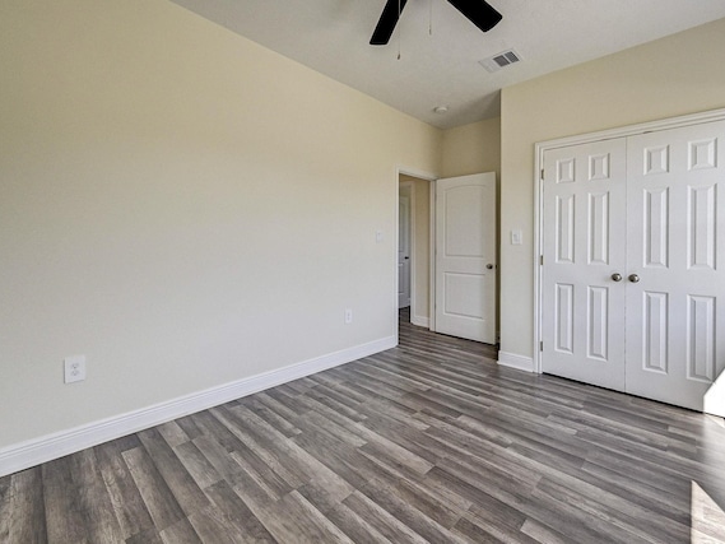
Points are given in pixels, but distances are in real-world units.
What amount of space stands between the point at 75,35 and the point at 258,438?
2.45 m

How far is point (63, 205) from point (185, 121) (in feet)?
2.84

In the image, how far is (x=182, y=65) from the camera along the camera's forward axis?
227 centimetres

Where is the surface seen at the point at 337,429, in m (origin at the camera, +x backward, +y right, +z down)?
(-2.12, -0.15, 0.98)

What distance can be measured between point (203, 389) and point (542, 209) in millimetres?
3057

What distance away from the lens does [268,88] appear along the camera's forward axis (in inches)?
106

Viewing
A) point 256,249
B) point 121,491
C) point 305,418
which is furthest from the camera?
point 256,249

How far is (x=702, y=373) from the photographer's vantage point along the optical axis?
2.20 m

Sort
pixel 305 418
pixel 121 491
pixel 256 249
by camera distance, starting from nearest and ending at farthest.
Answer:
pixel 121 491, pixel 305 418, pixel 256 249

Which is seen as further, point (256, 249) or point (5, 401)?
point (256, 249)

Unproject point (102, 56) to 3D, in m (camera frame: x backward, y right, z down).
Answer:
(-2.00, -1.46, -1.22)

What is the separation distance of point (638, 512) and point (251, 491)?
1706mm

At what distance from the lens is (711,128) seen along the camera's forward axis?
2127 millimetres

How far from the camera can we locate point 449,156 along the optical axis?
426 cm

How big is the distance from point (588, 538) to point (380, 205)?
2.97m

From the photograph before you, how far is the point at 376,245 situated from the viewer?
3594mm

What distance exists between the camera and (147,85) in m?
2.14

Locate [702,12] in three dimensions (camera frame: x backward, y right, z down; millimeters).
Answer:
(-2024, 2139, -1633)

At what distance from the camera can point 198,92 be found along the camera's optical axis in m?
2.34

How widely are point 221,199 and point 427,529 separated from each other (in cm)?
229

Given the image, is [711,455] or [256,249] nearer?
[711,455]

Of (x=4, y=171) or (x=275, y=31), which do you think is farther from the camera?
(x=275, y=31)

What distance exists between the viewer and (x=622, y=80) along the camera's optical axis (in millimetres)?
2473
